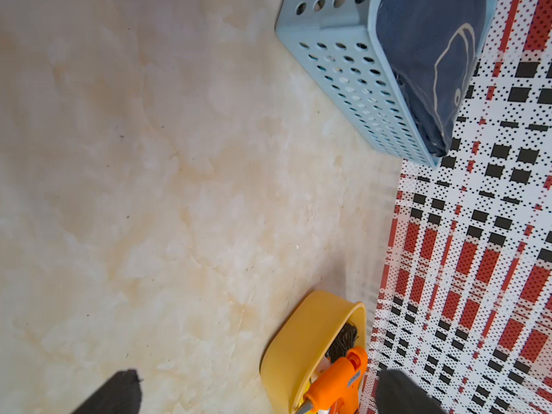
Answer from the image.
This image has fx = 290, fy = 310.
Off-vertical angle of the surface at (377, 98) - 3°
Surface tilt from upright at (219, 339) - 90°
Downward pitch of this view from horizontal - 36°
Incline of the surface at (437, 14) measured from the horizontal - 5°
